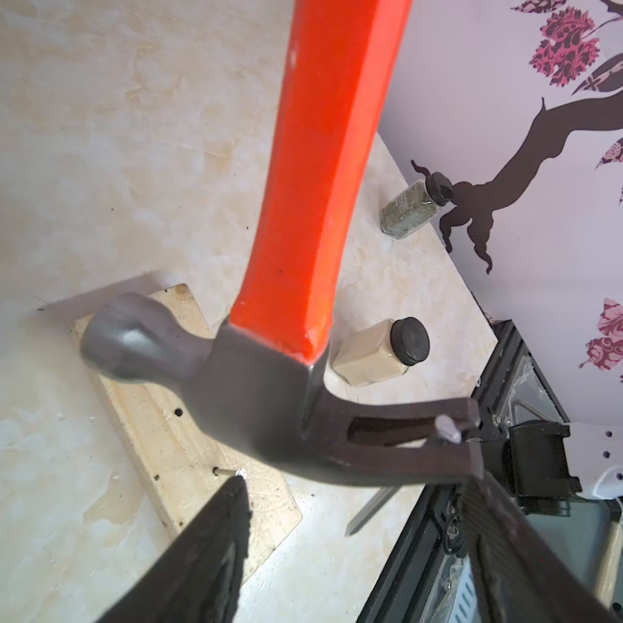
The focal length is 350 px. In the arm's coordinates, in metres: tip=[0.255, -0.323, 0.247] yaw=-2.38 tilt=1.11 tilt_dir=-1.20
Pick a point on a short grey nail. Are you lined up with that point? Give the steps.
Short grey nail: at (447, 430)
Spot straight below the gripper: (353, 494)
Error right in the picture ≈ 0.009 m
Error up in the picture ≈ 0.014 m
Picture right, in the arm's axes = (cos(yaw), sin(yaw)) = (cos(-2.38), sin(-2.38)) = (-0.724, -0.690)
Picture up, in the arm's axes = (-sin(yaw), cos(yaw)) = (0.690, -0.724)
Move = error right · picture right + error up · picture up = 0.009 · (-0.724, -0.690) + 0.014 · (0.690, -0.724) = (0.003, -0.016) m
New position = tip + move = (0.255, -0.323) + (0.003, -0.016) = (0.258, -0.339) m
Length of the move = √(0.003² + (-0.016)²) = 0.016 m
Lined up (within 0.02 m)? 0.016 < 0.02, so yes
